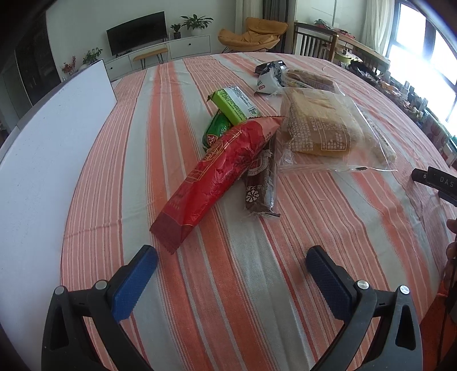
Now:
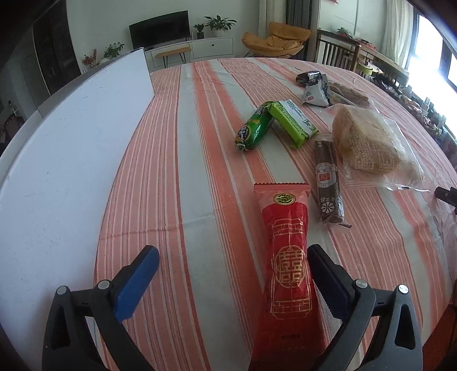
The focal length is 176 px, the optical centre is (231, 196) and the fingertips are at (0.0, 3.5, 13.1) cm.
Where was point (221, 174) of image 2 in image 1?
[157, 173]
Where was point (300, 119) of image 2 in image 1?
[245, 107]
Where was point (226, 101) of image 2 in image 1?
[177, 101]
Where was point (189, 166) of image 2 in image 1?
[133, 168]
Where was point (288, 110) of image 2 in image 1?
[232, 98]
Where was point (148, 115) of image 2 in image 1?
[109, 122]
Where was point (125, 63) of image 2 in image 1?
[87, 75]
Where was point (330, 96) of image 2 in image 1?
[286, 83]
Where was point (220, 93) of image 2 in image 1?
[174, 93]
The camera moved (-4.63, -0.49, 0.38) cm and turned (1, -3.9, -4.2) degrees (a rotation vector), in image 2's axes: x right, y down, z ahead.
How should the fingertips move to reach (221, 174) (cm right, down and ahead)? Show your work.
Same point in image 1: (157, 173)
Lens distortion: too large to triangulate
Depth by eye: about 14.9 cm
Right of the camera = (x - centre x) * depth / focal length = (221 - 231) * 14.9 / 176 = -0.8 cm
Down from the camera = (y - centre y) * depth / focal length = (174 - 196) * 14.9 / 176 = -1.9 cm
From the fingertips = (right, down, depth) - fingertips = (-0.8, -1.9, 14.9) - (0.0, 3.5, 13.1) = (-0.8, -5.4, 1.8) cm
Between the fingers? no
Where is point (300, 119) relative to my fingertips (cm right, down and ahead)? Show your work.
Same point in image 1: (245, 107)
Lens distortion: too large to triangulate
Depth by eye: about 16.6 cm
Right of the camera: about 7.4 cm
Down from the camera: about -8.2 cm
From the fingertips = (right, down, depth) - fingertips = (7.4, -8.2, 16.6) - (0.0, 3.5, 13.1) = (7.4, -11.7, 3.5) cm
Between the fingers? no
